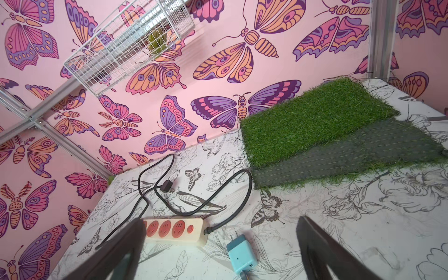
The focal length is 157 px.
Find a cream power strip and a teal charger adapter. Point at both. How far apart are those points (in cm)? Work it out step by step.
Cream power strip: pixel (174, 231), depth ≈ 37.2 cm
Teal charger adapter: pixel (241, 254), depth ≈ 27.8 cm
Difference in the image plane ≈ 14.6 cm
Depth difference = 37.2 − 27.8 = 9.4 cm
Straight-line distance = √(difference in the image plane² + depth difference²) = √(14.6² + 9.4²) = 17.4 cm
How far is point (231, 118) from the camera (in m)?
0.611
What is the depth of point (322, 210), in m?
0.291
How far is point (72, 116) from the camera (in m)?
0.666
